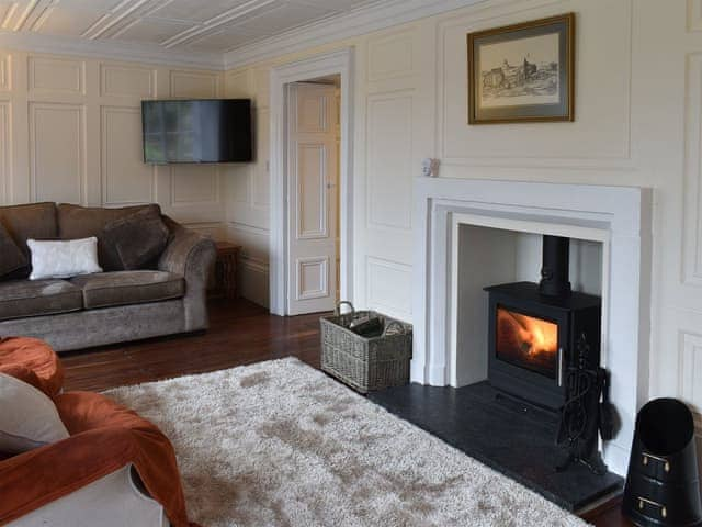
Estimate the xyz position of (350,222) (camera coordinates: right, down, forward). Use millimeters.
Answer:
(-4, -291, 4848)

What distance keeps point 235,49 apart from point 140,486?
4.99m

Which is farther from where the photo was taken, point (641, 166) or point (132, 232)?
point (132, 232)

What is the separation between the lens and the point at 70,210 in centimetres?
566

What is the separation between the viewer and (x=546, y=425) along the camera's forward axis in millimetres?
3477

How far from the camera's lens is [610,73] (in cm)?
300

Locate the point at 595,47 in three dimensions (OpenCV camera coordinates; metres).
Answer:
(1.09, -0.96, 3.07)

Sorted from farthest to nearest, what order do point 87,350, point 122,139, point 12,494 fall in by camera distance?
point 122,139 → point 87,350 → point 12,494

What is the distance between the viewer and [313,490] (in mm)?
2883

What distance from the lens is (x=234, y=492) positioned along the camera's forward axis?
9.39 ft

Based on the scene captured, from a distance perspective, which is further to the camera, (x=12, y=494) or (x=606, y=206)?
(x=606, y=206)

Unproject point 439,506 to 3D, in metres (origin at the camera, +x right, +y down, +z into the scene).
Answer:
(0.35, 0.97, 2.75)

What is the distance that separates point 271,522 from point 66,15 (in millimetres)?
4040

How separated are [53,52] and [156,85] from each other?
2.99 ft

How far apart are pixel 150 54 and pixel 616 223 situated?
4764mm

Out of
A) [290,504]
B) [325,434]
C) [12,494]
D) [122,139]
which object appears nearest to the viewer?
[12,494]

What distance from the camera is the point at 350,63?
15.5 ft

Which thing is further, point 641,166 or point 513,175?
point 513,175

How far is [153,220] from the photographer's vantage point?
18.6 ft

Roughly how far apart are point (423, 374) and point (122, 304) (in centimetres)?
233

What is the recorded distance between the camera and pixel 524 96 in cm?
340

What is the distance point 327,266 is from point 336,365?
2.00m

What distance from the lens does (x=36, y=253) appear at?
5.18 meters
